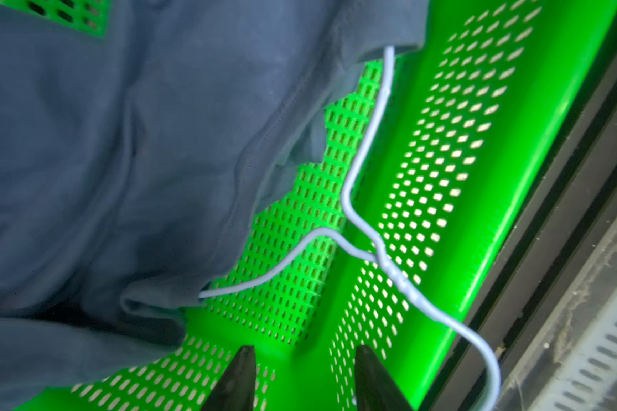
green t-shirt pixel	Not found.
green basket position in the image	(428, 185)
